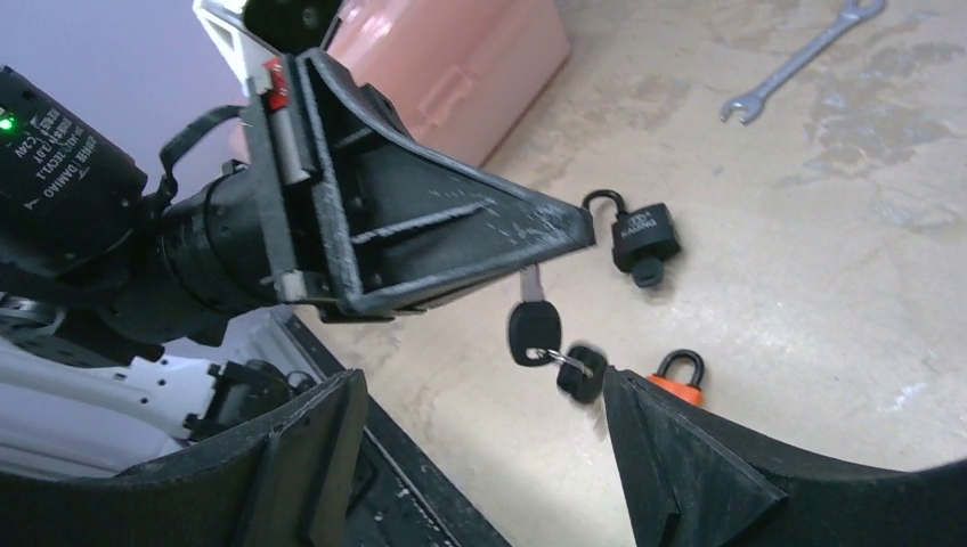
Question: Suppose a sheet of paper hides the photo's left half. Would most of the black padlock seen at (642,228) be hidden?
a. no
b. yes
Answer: a

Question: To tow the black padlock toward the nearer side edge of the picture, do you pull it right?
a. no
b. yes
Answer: b

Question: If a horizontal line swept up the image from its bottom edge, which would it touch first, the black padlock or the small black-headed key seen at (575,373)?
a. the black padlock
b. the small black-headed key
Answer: b

